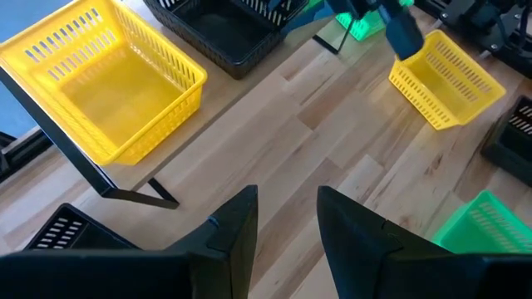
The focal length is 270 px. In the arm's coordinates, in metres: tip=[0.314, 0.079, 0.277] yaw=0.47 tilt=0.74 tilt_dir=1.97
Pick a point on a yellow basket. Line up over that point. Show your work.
Yellow basket: at (105, 75)
Spot straight below the gripper: (262, 243)
Offset right in the picture ≈ -0.181 m
Offset up in the picture ≈ 0.167 m
Picture right, in the arm's axes = (cos(yaw), sin(yaw)) = (cos(0.47), sin(0.47)) = (0.892, 0.453)
Picture up, in the arm's axes = (-sin(yaw), cos(yaw)) = (-0.453, 0.892)
Move = offset right · picture right + offset up · picture up = -0.181 · (0.892, 0.453) + 0.167 · (-0.453, 0.892) = (-0.237, 0.067) m
Goal = tip + move = (0.314, 0.079) + (-0.237, 0.067) = (0.077, 0.146) m
Length of the move = √((-0.237)² + 0.067²) = 0.246 m
Lined up before the move (within 0.02 m)? 0.246 ≥ 0.02, so no
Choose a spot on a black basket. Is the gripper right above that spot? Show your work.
Black basket: at (228, 27)
Spot straight below the gripper: (262, 243)
Offset right in the picture ≈ -0.051 m
Offset up in the picture ≈ 0.247 m
Picture right, in the arm's axes = (cos(yaw), sin(yaw)) = (cos(0.47), sin(0.47)) = (0.892, 0.453)
Picture up, in the arm's axes = (-sin(yaw), cos(yaw)) = (-0.453, 0.892)
Move = offset right · picture right + offset up · picture up = -0.051 · (0.892, 0.453) + 0.247 · (-0.453, 0.892) = (-0.157, 0.197) m
Goal = tip + move = (0.314, 0.079) + (-0.157, 0.197) = (0.157, 0.276) m
Length of the move = √((-0.157)² + 0.197²) = 0.252 m
Lined up (within 0.02 m)? 0.252 ≥ 0.02, so no
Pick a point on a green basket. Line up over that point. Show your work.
Green basket: at (483, 228)
Spot straight below the gripper: (262, 243)
Offset right in the picture ≈ 0.331 m
Offset up in the picture ≈ 0.019 m
Picture right, in the arm's axes = (cos(yaw), sin(yaw)) = (cos(0.47), sin(0.47)) = (0.892, 0.453)
Picture up, in the arm's axes = (-sin(yaw), cos(yaw)) = (-0.453, 0.892)
Move = offset right · picture right + offset up · picture up = 0.331 · (0.892, 0.453) + 0.019 · (-0.453, 0.892) = (0.287, 0.167) m
Goal = tip + move = (0.314, 0.079) + (0.287, 0.167) = (0.601, 0.246) m
Length of the move = √(0.287² + 0.167²) = 0.332 m
Lined up before the move (within 0.02 m)? 0.332 ≥ 0.02, so no
